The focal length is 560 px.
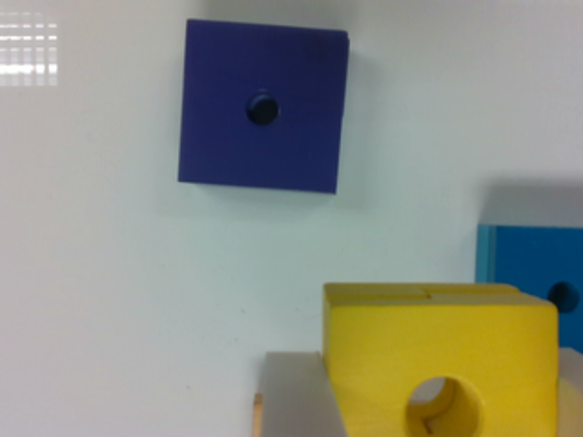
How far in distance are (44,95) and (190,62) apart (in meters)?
0.089

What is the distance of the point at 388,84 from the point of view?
304mm

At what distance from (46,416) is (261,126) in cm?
20.0

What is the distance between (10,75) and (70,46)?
3.6 centimetres

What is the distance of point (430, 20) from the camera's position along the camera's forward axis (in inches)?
11.88

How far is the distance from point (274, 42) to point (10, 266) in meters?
0.188

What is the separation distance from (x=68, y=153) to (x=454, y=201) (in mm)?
213

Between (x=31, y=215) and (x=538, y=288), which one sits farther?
(x=31, y=215)

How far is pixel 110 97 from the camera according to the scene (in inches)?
12.00

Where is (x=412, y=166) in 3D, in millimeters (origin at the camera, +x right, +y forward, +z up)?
(66, 307, 28)

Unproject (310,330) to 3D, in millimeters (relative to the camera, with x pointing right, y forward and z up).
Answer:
(10, 311, -63)

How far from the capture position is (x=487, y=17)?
0.301m

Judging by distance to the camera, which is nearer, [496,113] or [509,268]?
[509,268]

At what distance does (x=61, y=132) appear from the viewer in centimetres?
30.6

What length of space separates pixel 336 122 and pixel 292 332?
11.8cm

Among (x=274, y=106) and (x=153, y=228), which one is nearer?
(x=274, y=106)

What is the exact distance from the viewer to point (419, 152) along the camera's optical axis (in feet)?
1.005

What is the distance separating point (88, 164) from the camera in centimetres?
30.7

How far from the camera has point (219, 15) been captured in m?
0.302

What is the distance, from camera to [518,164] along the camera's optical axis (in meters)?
0.306

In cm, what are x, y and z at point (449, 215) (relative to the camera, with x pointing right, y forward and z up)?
(8.6, 30.8, 0.1)
